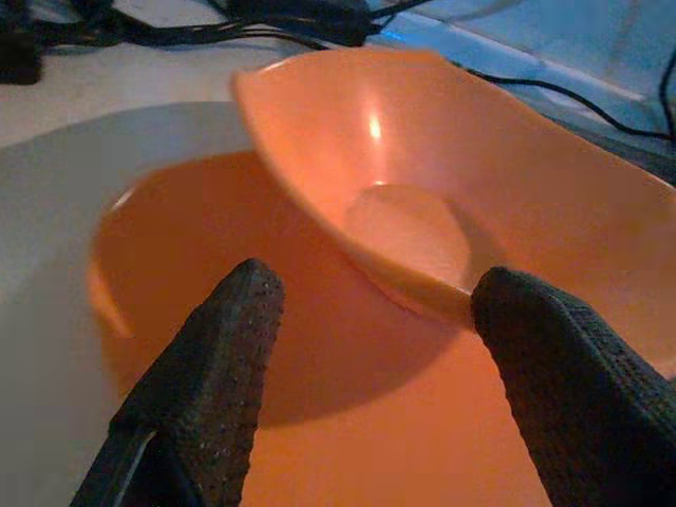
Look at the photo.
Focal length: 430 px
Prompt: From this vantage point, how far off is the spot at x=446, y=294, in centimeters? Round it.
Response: 11

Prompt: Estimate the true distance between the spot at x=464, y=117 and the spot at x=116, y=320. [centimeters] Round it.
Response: 20

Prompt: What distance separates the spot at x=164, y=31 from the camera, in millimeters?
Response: 299

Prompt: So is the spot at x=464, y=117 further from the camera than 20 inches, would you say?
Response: No

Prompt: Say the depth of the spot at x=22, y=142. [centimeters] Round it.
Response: 20

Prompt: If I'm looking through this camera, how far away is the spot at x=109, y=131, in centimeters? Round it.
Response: 23

